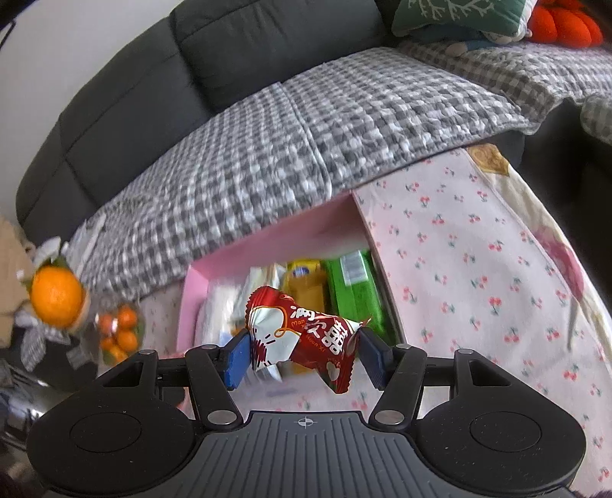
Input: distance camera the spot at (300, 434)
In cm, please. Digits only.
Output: 5.2
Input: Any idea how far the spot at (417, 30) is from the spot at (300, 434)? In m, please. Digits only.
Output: 0.808
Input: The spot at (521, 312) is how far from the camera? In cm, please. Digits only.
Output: 20.6
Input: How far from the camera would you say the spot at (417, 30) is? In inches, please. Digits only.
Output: 19.3
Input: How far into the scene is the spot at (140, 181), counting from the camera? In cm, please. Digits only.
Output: 73.2
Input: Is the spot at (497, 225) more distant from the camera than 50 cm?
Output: No.
